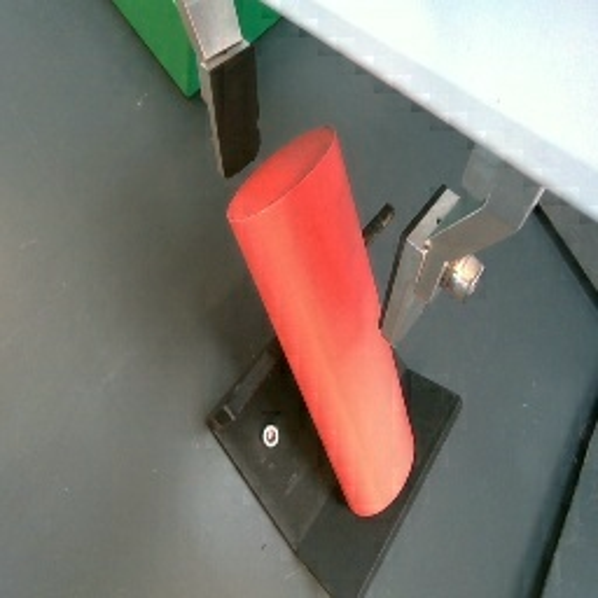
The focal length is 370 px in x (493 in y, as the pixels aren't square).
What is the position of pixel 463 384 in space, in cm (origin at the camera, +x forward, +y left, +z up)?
(28.1, -13.3, -5.0)

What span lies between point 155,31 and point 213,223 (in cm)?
10.2

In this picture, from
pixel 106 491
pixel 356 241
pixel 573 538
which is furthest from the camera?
pixel 573 538

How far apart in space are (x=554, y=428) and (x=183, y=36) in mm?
360

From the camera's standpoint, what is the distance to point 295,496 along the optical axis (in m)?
0.215

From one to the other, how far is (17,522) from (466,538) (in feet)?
0.888

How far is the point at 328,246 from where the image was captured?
13.7 centimetres

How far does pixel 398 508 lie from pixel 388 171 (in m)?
0.197

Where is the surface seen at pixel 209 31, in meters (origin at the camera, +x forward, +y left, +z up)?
(0.130, 0.030, 0.072)

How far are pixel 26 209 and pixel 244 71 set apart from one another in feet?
0.498

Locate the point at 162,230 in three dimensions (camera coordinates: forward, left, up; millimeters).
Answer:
(231, 82, 33)

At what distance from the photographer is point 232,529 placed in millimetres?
206

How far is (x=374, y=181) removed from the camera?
0.296 metres

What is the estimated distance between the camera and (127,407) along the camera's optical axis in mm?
203

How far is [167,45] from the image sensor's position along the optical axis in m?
0.238

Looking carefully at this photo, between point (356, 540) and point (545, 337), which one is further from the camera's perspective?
point (545, 337)

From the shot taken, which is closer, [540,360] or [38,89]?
[38,89]

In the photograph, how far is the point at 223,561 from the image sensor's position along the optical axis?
20.1 centimetres

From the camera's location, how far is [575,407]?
0.314 m

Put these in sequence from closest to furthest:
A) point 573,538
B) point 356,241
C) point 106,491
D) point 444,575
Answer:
point 356,241, point 106,491, point 444,575, point 573,538

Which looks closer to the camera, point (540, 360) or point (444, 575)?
point (444, 575)

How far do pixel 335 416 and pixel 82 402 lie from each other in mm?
136

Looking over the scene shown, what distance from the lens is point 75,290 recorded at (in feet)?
0.679
